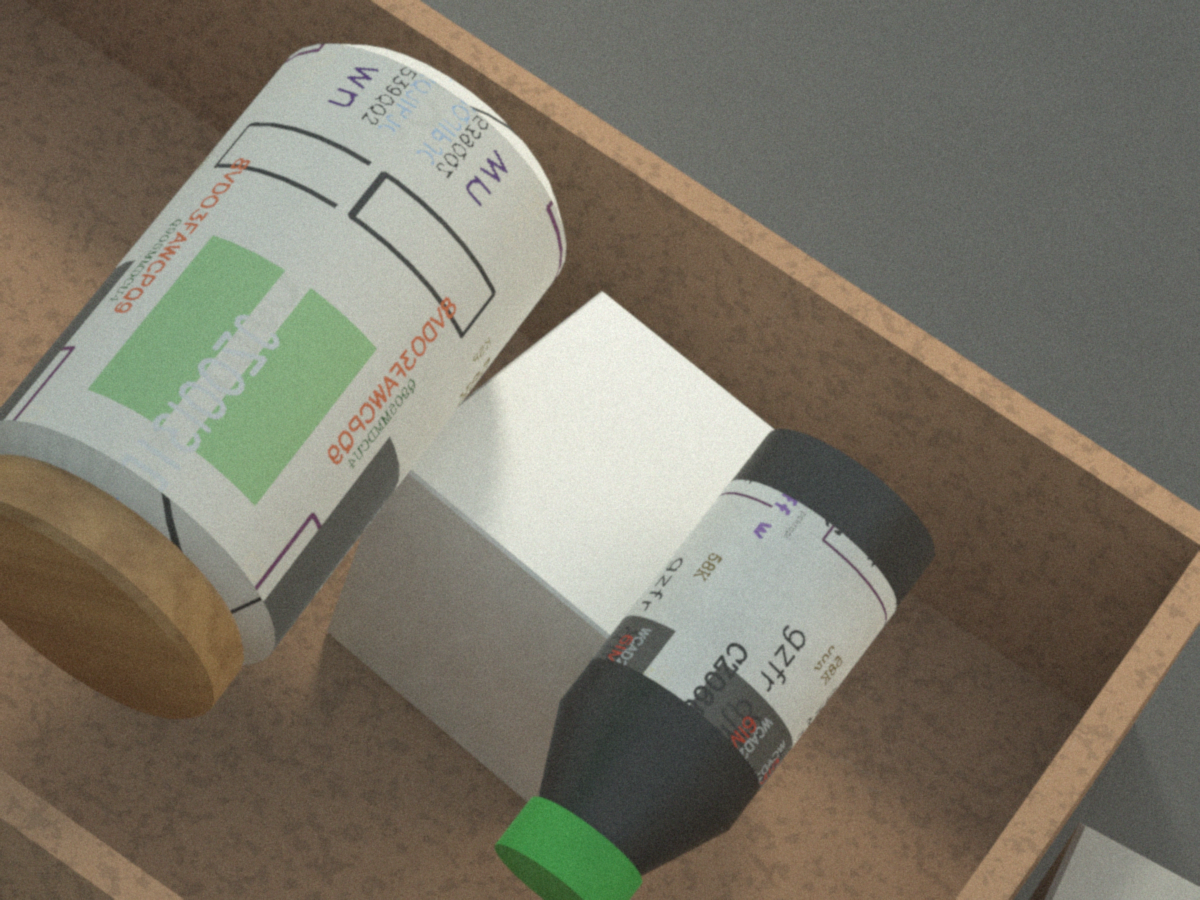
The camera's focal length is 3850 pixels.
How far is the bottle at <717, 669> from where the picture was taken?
81.6 cm
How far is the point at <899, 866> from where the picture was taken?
92.1 cm
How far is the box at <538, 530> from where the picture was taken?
86.5 cm
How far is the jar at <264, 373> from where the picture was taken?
80.2 cm
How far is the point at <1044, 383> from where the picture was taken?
103.9 cm
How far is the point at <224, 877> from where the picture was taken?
86.9 cm
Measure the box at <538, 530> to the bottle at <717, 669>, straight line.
6.8 cm
